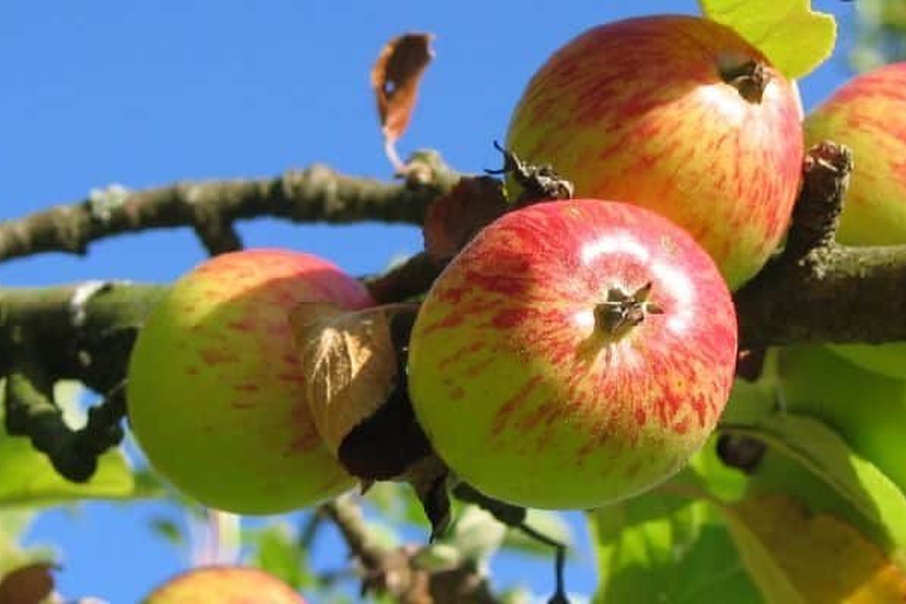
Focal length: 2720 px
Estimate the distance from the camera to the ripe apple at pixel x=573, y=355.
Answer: around 52.1 cm
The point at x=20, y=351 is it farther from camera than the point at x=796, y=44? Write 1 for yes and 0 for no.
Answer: 1
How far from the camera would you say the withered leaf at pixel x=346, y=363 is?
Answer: around 55.3 cm
